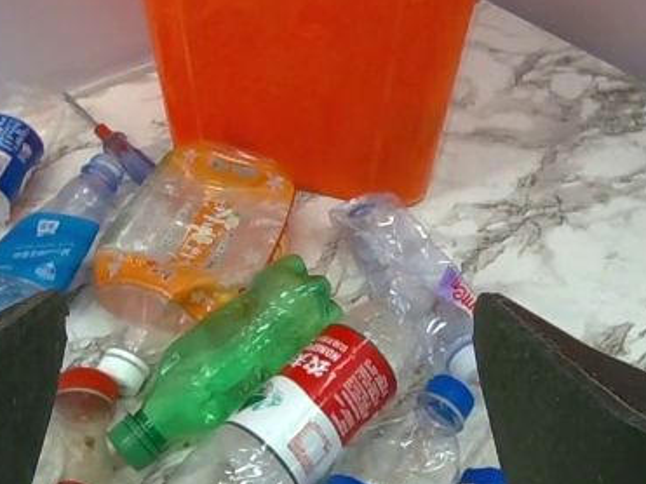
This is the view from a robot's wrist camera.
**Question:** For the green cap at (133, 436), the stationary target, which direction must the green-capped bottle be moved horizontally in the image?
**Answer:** left

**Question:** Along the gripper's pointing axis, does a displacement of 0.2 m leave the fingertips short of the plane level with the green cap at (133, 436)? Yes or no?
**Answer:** no

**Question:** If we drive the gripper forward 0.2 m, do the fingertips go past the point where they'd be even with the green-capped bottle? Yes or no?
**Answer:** yes

